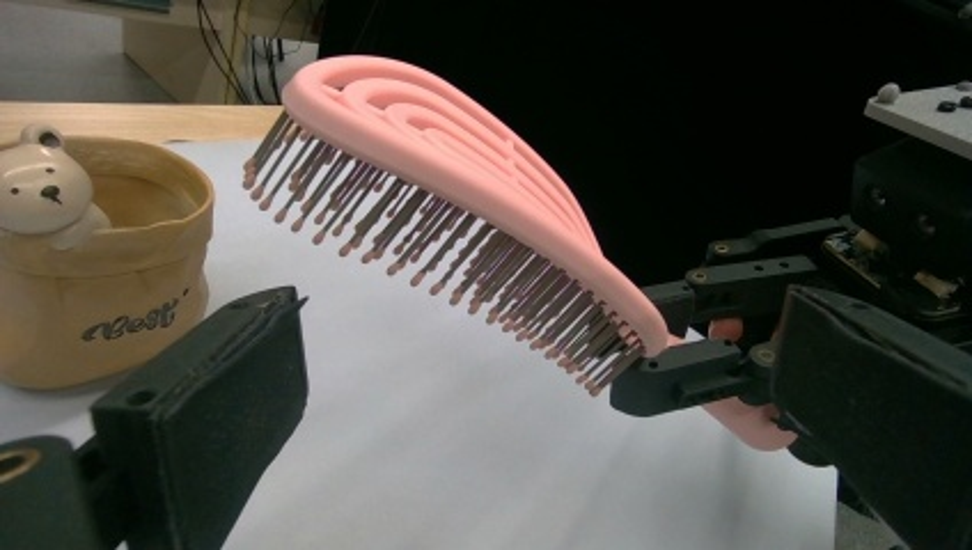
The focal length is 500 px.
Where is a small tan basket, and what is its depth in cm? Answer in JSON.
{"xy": [104, 264], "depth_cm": 17.2}
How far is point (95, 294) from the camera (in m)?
0.178
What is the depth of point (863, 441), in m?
0.074
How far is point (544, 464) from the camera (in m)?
0.267
